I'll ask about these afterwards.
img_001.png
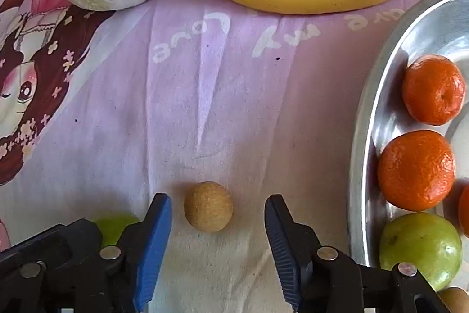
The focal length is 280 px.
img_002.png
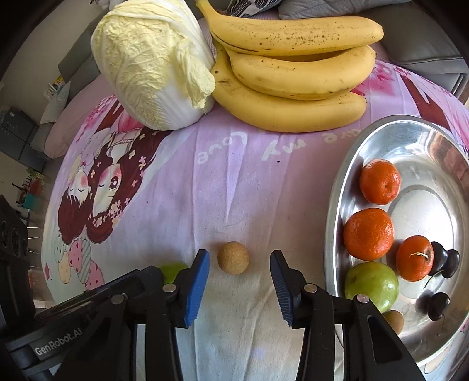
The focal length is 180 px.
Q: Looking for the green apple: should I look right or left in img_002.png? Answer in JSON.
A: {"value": "right"}
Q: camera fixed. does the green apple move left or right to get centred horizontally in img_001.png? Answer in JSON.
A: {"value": "left"}
